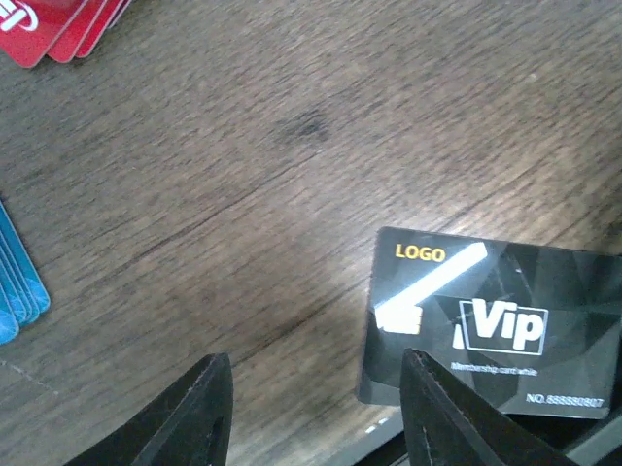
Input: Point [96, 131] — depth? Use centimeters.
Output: 10.2
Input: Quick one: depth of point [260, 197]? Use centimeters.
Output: 10.8
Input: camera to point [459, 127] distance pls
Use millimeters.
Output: 114
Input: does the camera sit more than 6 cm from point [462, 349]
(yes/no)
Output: Yes.
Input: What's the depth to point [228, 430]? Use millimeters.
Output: 87
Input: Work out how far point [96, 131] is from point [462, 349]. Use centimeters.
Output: 12.3
